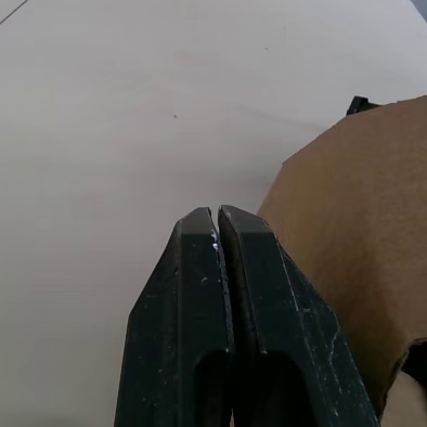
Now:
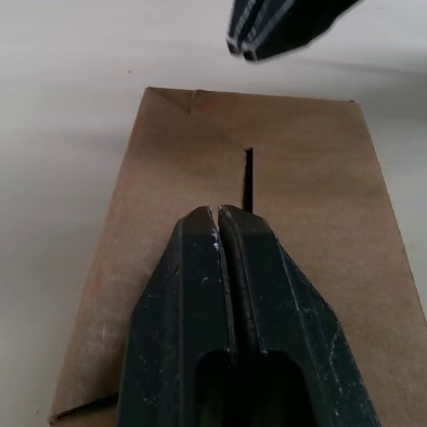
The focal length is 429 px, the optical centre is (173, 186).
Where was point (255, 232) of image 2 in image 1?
on the gripper
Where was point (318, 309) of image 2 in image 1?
on the gripper
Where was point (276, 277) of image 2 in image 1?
on the gripper
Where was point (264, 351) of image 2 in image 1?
on the gripper
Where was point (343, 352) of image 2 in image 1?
on the gripper
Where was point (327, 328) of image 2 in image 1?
on the gripper
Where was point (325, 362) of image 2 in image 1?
on the gripper
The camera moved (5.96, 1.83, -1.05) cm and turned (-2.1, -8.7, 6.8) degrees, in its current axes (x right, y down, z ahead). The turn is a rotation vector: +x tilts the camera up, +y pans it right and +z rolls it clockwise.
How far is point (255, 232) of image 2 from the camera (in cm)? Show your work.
In image 1: it moves with the camera, so can't triangulate
Depth ≈ 7.4 cm
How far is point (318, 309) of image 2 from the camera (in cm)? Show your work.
In image 1: it moves with the camera, so can't triangulate
Depth ≈ 6.2 cm
